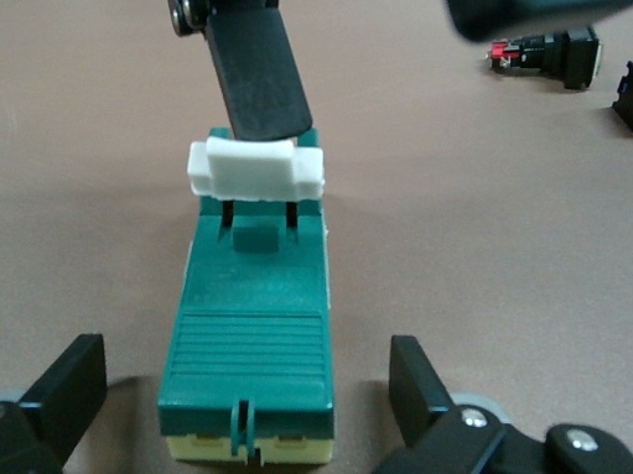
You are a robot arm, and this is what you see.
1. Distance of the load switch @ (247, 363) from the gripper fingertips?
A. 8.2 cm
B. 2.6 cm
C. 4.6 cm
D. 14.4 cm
C. 4.6 cm
